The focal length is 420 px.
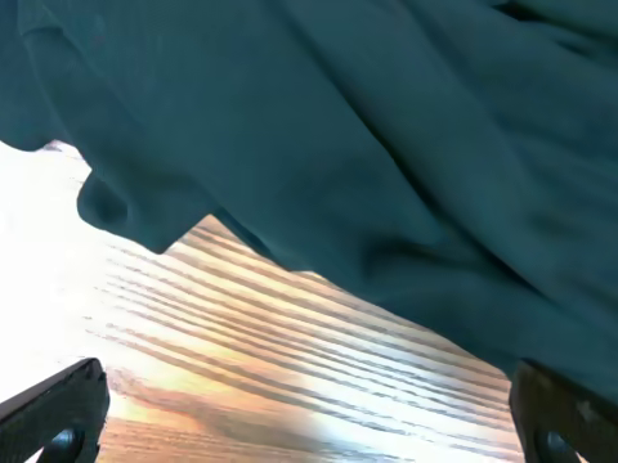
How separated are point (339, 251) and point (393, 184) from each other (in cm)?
4.6

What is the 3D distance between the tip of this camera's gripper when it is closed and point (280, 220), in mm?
128

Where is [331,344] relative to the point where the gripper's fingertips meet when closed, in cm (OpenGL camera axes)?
(1.4, -3.4, -15.5)

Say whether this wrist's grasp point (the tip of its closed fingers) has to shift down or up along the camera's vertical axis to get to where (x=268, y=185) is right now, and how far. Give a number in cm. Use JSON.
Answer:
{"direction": "up", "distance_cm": 5.7}

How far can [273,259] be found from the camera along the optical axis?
0.230 metres

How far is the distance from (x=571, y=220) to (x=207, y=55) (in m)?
0.226

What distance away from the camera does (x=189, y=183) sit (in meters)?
0.207

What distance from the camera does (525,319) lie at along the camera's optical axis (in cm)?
26.6

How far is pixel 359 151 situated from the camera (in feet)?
0.711

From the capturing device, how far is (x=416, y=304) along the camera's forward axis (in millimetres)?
249

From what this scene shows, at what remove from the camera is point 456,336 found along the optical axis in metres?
0.264

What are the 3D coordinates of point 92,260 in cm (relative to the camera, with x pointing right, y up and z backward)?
(-10.9, -1.5, -21.1)

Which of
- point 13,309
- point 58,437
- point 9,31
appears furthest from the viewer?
point 13,309

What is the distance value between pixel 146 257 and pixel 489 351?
0.221 metres

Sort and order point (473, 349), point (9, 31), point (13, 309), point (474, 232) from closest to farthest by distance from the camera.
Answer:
point (9, 31), point (13, 309), point (474, 232), point (473, 349)

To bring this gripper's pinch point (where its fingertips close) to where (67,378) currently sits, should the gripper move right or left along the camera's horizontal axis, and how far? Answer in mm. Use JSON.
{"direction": "left", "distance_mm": 47}

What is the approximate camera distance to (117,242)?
0.211 metres

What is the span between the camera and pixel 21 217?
0.655 ft

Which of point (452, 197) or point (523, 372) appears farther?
point (452, 197)

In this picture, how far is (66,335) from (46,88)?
0.403ft

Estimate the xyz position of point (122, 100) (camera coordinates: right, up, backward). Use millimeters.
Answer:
(-87, 61, -194)

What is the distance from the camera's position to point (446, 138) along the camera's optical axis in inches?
8.73

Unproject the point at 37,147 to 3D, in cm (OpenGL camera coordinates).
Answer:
(-12.6, 3.9, -19.3)

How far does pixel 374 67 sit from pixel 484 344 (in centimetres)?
18.6

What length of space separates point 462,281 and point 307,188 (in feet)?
0.364

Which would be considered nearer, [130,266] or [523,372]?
[523,372]
